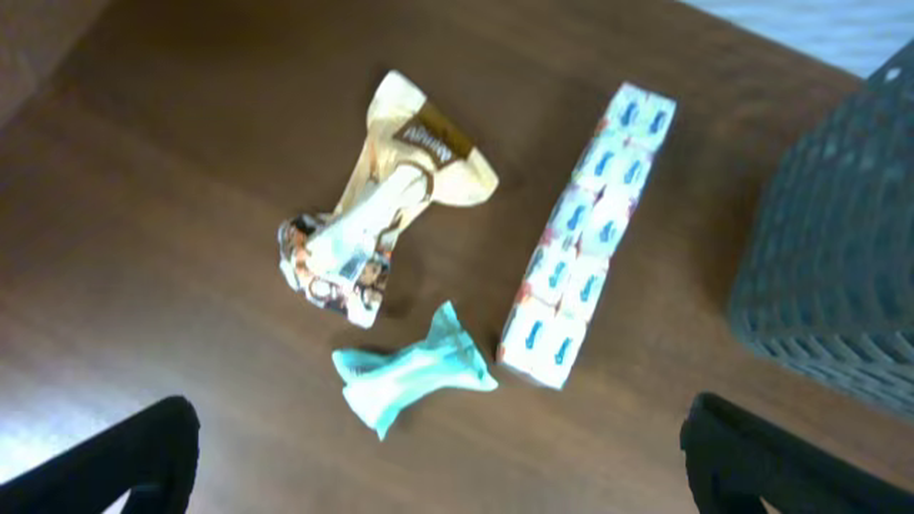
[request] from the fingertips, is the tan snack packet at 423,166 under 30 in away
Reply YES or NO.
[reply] YES
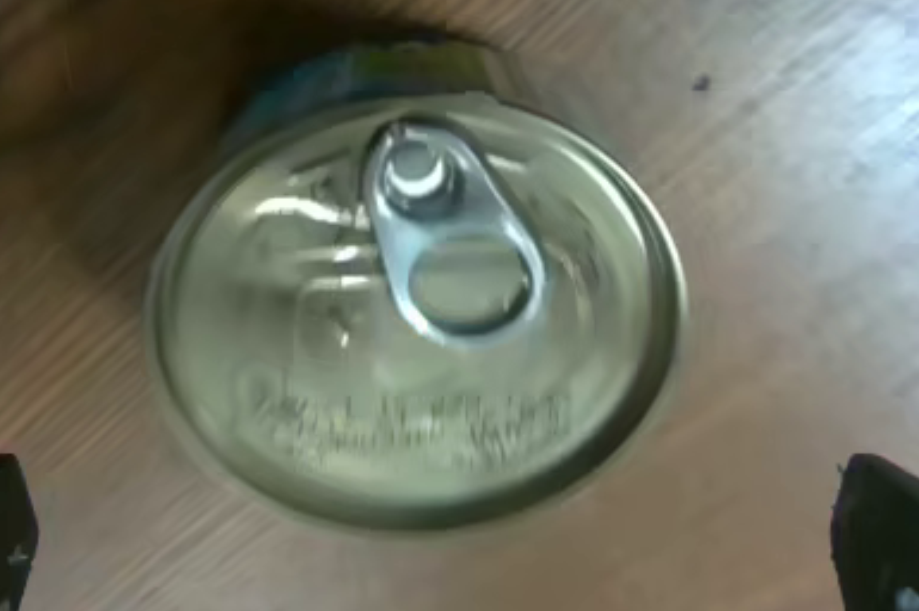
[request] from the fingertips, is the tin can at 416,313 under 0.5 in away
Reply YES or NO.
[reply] NO
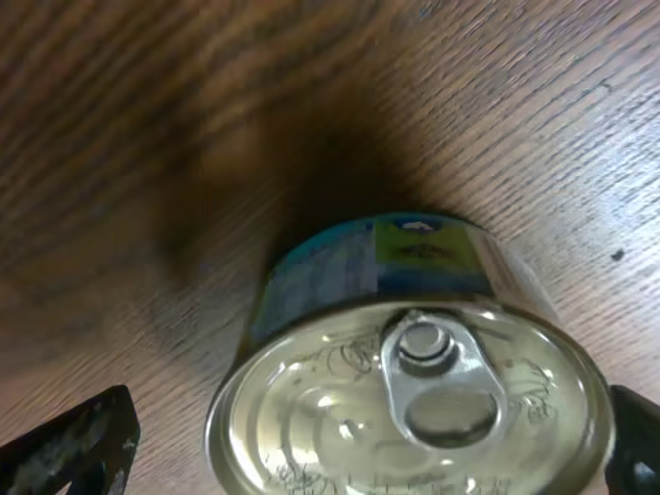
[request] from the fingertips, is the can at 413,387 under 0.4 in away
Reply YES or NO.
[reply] NO
